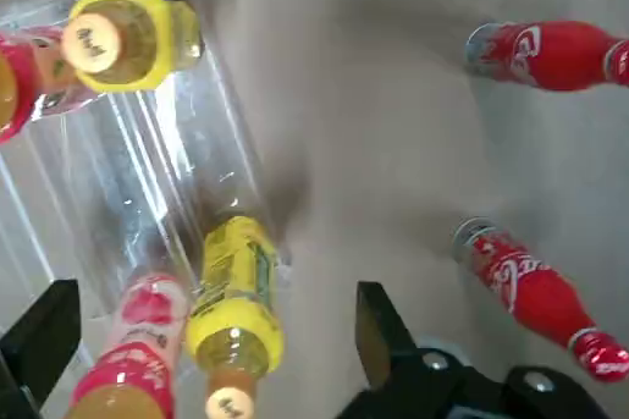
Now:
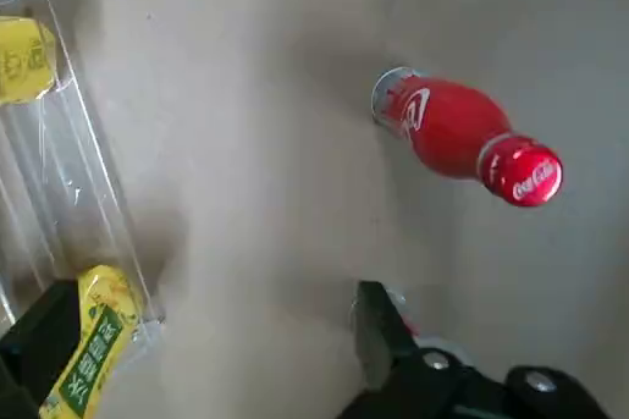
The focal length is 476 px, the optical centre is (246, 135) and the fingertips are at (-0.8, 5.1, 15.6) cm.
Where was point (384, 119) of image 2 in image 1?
[483, 63]
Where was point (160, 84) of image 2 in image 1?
[286, 54]
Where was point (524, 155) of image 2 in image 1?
out of view
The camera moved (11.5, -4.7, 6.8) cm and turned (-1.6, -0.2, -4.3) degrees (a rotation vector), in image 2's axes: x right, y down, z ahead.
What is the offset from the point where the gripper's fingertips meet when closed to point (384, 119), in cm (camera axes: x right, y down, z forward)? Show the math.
Match in image 1: (483, 63)
Lens distortion: small
Without the rotation = (483, 63) rotated by (1.6, 0.2, 4.3) degrees = (491, 67)
Shift in x = 491 - 384 = 107 px
Pixels from centre = 491 - 246 = 245 px
Depth = (focal length * move right - pixels from centre * move ahead) / shift = (476 * 11.5 - 245 * 6.8) / 107 = (5474 - 1666) / 107 = 3808 / 107 = 35.6 cm
Right of the camera = (x - centre x) * depth / focal length = (384 - 246) * 35.6 / 476 = 10.3 cm
Down from the camera = (y - centre y) * depth / focal length = (119 - 135) * 35.6 / 476 = -1.2 cm
From the fingertips = (right, down, depth) - fingertips = (10.3, -1.2, 35.6) - (-0.8, 5.1, 15.6) = (11.1, -6.3, 20.0) cm
Would the fingertips close on that exact spot? no
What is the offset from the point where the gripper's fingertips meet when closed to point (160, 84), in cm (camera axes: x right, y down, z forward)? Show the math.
Match in image 1: (286, 54)
Lens distortion: small
Without the rotation = (286, 54) rotated by (1.6, 0.2, 4.3) degrees = (294, 44)
Shift in x = 294 - 160 = 134 px
Pixels from centre = 294 - 246 = 48 px
Depth = (focal length * move right - pixels from centre * move ahead) / shift = (476 * 11.5 - 48 * 6.8) / 134 = (5474 - 326.4) / 134 = 5147.6 / 134 = 38.4 cm
Right of the camera = (x - centre x) * depth / focal length = (160 - 246) * 38.4 / 476 = -6.9 cm
Down from the camera = (y - centre y) * depth / focal length = (84 - 135) * 38.4 / 476 = -4.1 cm
From the fingertips = (right, down, depth) - fingertips = (-6.9, -4.1, 38.4) - (-0.8, 5.1, 15.6) = (-6.1, -9.2, 22.8) cm
Would the fingertips close on that exact spot? no
